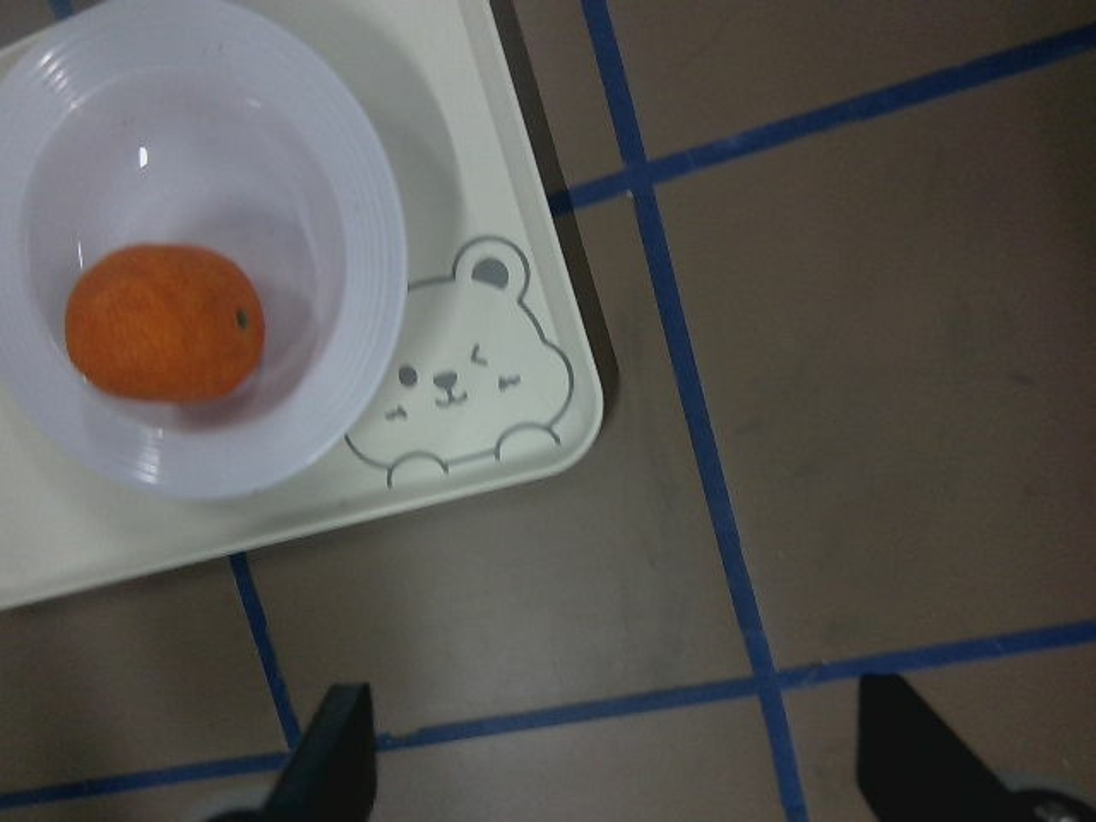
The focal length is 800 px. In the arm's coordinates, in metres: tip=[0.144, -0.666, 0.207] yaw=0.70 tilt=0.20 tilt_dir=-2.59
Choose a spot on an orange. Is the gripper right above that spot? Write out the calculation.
Orange: pixel (165, 326)
Where the gripper would land: (668, 500)
Error right in the picture ≈ -0.189 m
Error up in the picture ≈ 0.082 m
Picture right, in the arm's axes = (cos(yaw), sin(yaw)) = (cos(0.70), sin(0.70)) = (0.765, 0.644)
Picture up, in the arm's axes = (-sin(yaw), cos(yaw)) = (-0.644, 0.765)
Move = error right × picture right + error up × picture up = -0.189 × (0.765, 0.644) + 0.082 × (-0.644, 0.765) = (-0.197, -0.059) m
New position = tip + move = (0.144, -0.666) + (-0.197, -0.059) = (-0.053, -0.725) m
Distance to move = √((-0.197)² + (-0.059)²) = 0.206 m
Lined up (within 0.02 m)? 0.206 ≥ 0.02, so no
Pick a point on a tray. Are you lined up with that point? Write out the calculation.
Tray: pixel (488, 401)
Where the gripper would land: (668, 500)
Error right in the picture ≈ -0.081 m
Error up in the picture ≈ 0.046 m
Picture right, in the arm's axes = (cos(yaw), sin(yaw)) = (cos(0.70), sin(0.70)) = (0.765, 0.644)
Picture up, in the arm's axes = (-sin(yaw), cos(yaw)) = (-0.644, 0.765)
Move = error right × picture right + error up × picture up = -0.081 × (0.765, 0.644) + 0.046 × (-0.644, 0.765) = (-0.092, -0.017) m
New position = tip + move = (0.144, -0.666) + (-0.092, -0.017) = (0.052, -0.683) m
Distance to move = √((-0.092)² + (-0.017)²) = 0.094 m
Lined up (within 0.02 m)? 0.094 ≥ 0.02, so no
